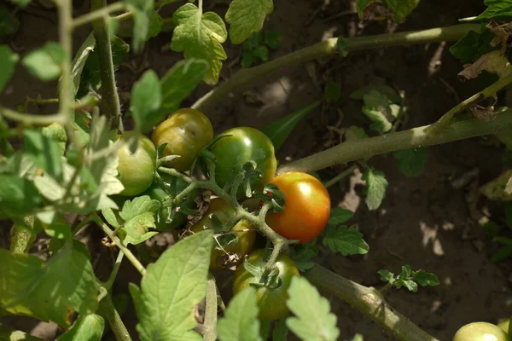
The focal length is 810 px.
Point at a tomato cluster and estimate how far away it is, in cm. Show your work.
Pixel: (218, 210)
Edges: (125, 132), (297, 268)
Apparent span = sqrt((297 - 125)**2 + (268 - 132)**2) = 219 px
Physical span ~ 16.4 cm
Distance from the camera = focal length * physical span / apparent span = 810 * 16.4 / 219 = 60.7 cm
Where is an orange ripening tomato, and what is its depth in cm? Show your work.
Pixel: (300, 207)
Edges: (299, 242), (302, 172)
Apparent span = sqrt((302 - 299)**2 + (242 - 172)**2) = 70 px
Physical span ~ 5.2 cm
Distance from the camera = focal length * physical span / apparent span = 810 * 5.2 / 70 = 60.2 cm
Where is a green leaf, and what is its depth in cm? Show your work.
Pixel: (200, 37)
Edges: (183, 5), (218, 80)
Apparent span = sqrt((218 - 183)**2 + (80 - 5)**2) = 83 px
Physical span ~ 6.0 cm
Distance from the camera = focal length * physical span / apparent span = 810 * 6.0 / 83 = 58.6 cm
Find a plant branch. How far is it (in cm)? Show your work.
Pixel: (328, 49)
Edges: (192, 106), (479, 26)
Apparent span = sqrt((479 - 192)**2 + (106 - 26)**2) = 298 px
Physical span ~ 26.2 cm
Distance from the camera = focal length * physical span / apparent span = 810 * 26.2 / 298 = 71.2 cm
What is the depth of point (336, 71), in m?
0.78
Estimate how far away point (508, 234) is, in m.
0.77
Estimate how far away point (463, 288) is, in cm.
75.4
